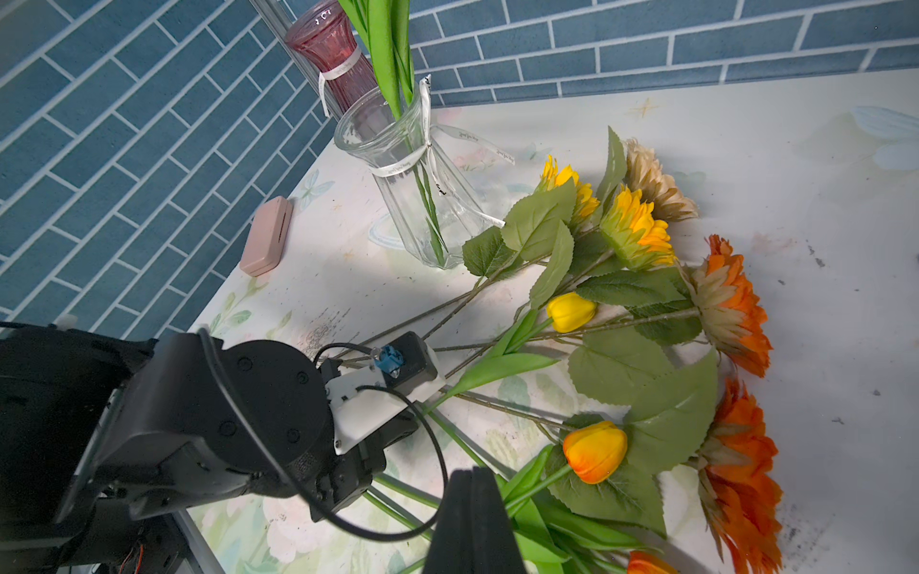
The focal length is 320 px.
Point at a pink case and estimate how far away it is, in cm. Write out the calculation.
Pixel: (266, 240)
Edge pixels: (255, 276), (280, 197)
Size in pixels = √((280 - 255)² + (276 - 197)²) = 83 px
Physical size ≈ 15.6 cm
Depth = focal length · physical size / size in pixels = 320 · 15.6 / 83 = 60.1 cm
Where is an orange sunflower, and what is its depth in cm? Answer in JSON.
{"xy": [725, 300], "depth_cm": 22.6}
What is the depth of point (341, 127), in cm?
31.3
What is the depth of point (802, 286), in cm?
27.0
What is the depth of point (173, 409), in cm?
12.8
